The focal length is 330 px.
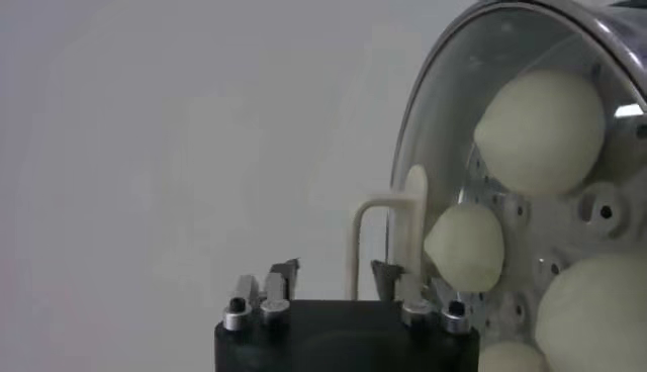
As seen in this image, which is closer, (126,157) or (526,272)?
(526,272)

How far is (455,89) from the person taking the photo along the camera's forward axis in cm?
25.3

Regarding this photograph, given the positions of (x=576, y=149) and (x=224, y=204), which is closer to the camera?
(x=576, y=149)

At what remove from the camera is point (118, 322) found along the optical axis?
1.757ft

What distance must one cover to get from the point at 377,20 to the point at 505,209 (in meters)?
0.36

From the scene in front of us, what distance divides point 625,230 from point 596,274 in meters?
0.04

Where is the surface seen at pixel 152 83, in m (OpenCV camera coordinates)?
(-0.251, -0.151, 0.480)

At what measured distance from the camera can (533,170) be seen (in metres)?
0.19

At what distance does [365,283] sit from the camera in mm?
545

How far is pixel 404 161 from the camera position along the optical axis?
0.31 m

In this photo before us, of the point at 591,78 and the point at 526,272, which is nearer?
the point at 591,78

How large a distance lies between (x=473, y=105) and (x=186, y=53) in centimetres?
40.5

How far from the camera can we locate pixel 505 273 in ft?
0.84

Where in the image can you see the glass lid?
(445, 111)

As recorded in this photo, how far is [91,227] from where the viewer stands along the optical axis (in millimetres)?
512

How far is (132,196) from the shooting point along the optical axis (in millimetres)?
503

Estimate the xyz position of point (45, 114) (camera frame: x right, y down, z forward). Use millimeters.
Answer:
(-412, -107, 485)

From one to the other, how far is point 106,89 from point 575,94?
55.5cm
